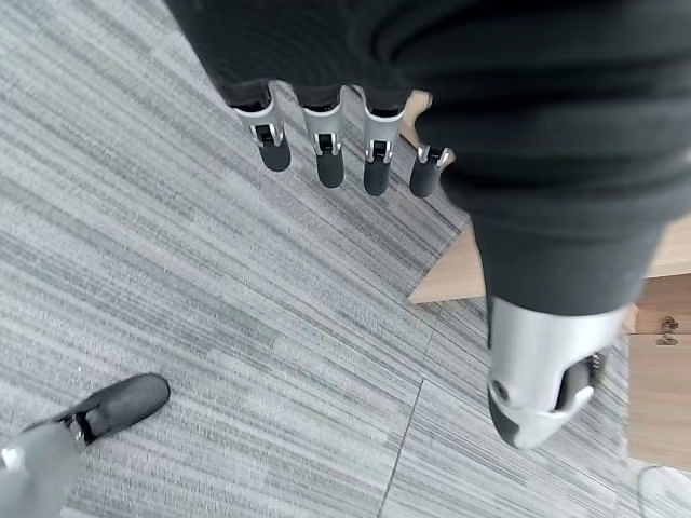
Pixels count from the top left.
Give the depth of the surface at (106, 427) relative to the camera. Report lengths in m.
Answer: 0.454 metres
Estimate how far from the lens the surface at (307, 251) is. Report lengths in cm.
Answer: 67.1 centimetres
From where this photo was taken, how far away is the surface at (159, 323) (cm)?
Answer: 52.8 centimetres
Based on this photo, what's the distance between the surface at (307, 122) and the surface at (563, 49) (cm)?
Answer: 12.9 centimetres
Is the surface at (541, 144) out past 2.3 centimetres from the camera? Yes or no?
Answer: yes
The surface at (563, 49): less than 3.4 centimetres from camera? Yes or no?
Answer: no
